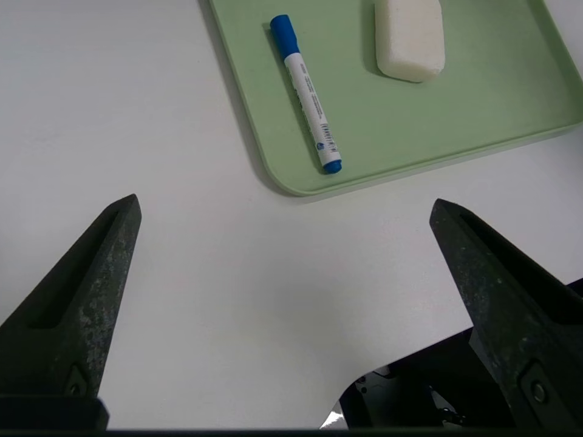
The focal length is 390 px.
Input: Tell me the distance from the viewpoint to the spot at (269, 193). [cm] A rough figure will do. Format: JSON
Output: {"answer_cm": 31}
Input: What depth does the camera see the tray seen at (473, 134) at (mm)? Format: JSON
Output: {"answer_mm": 397}
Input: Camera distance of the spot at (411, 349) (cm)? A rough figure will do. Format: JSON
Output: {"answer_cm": 32}
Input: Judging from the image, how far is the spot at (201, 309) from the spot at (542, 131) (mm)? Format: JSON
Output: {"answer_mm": 389}
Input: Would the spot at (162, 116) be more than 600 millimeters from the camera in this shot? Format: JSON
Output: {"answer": false}
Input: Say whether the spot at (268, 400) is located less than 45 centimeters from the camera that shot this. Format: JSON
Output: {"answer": true}
